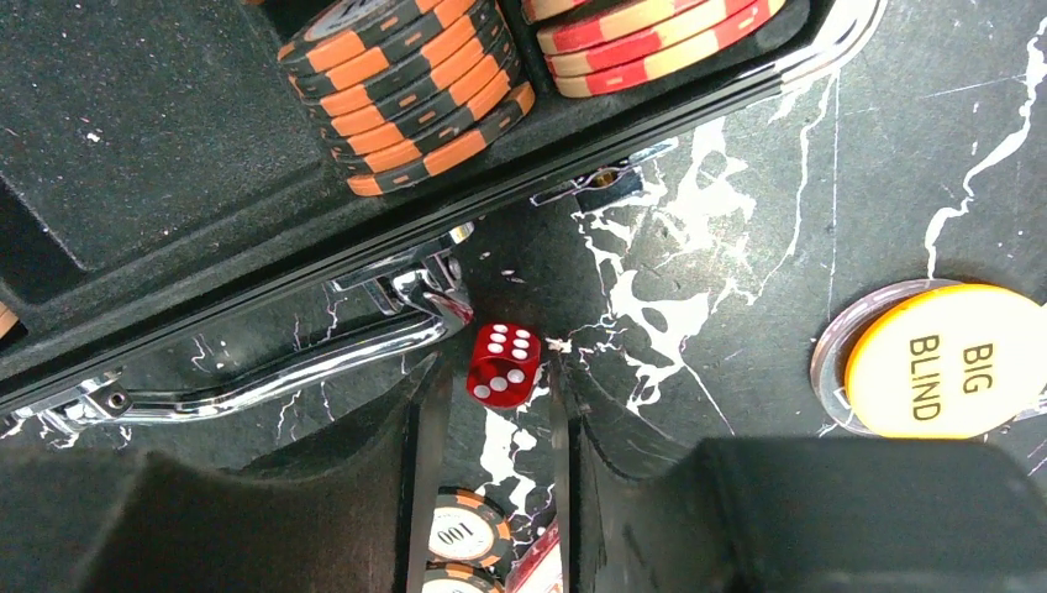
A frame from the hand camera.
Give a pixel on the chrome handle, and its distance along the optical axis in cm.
(x=309, y=371), 15.6 cm
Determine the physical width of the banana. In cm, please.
No banana in view, so I can't say.
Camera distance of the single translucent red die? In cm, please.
roughly 15.0 cm
